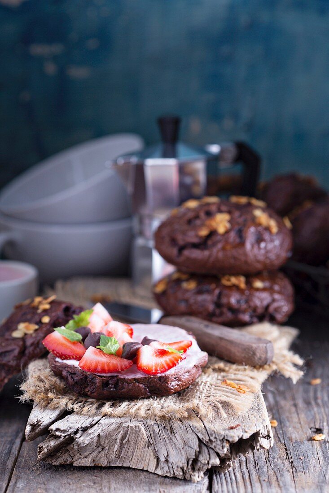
(1) Does the stainless steel coffee maker surpass 68 mm in width? Write 1 for yes and 0 for no.
Solution: 1
(2) What is the distance between the camera and the burlap cloth (millimetres)? Tell me briefly.
Solution: 507 mm, roughly.
(3) Estimate the camera's range to the chocolate bun at (227, 297). I need it in millimetres. Tell me briefly.
Solution: Approximately 630 mm.
(4) Of the two, the stainless steel coffee maker and the weathered wood plank at (154, 440), which is closest to the camera? Tell me briefly.
Solution: Closer: the weathered wood plank
